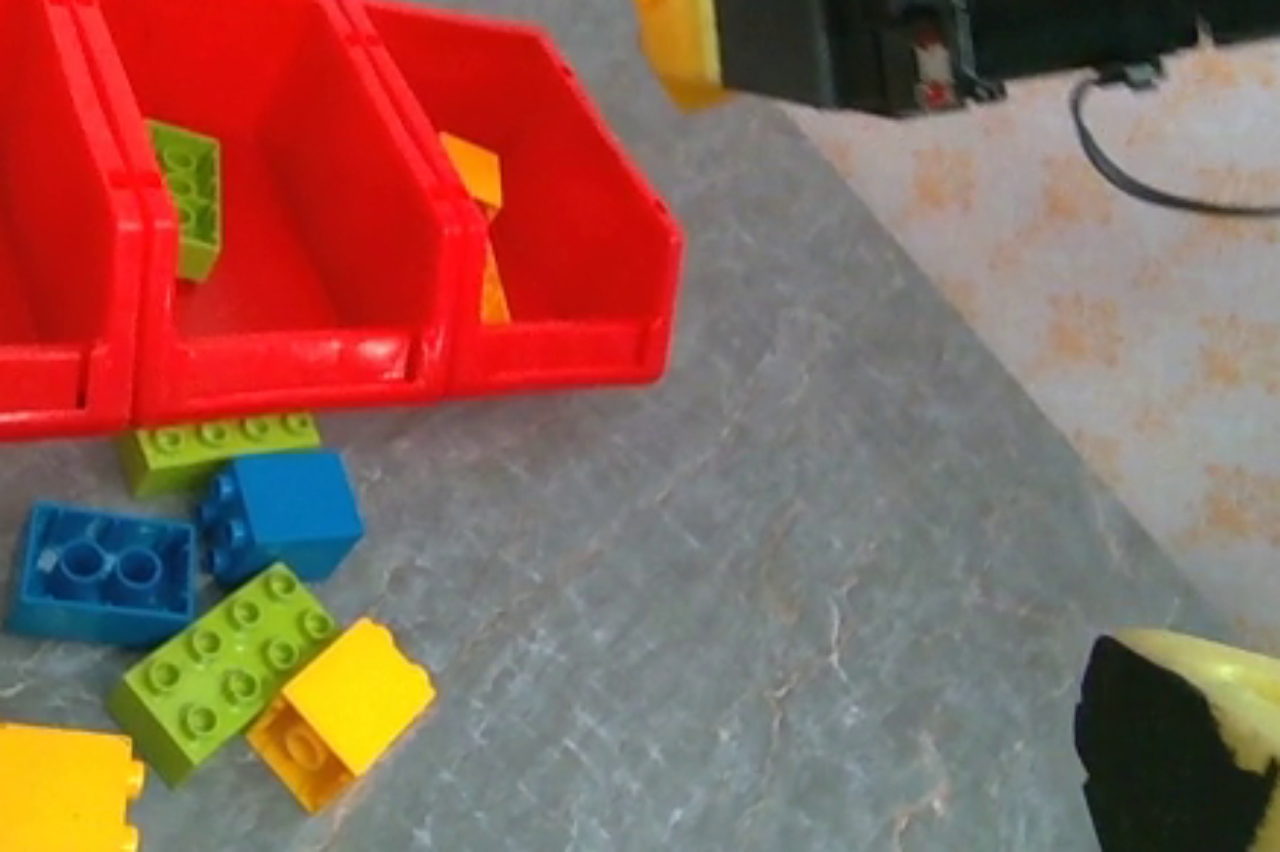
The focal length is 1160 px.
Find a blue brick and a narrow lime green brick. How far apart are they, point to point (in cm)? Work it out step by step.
Blue brick: pixel (106, 575), depth ≈ 32.9 cm
Narrow lime green brick: pixel (209, 677), depth ≈ 32.4 cm
Gap across the image ≈ 4.1 cm
Depth gap = 32.9 - 32.4 = 0.5 cm
Total distance = √(gap across the image² + depth gap²) = √(4.1² + 0.5²) = 4.1 cm
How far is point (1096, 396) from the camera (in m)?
0.767
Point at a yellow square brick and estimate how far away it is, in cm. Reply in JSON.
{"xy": [33, 838], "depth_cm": 26.4}
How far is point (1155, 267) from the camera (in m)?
0.740
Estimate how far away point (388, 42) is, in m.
0.517
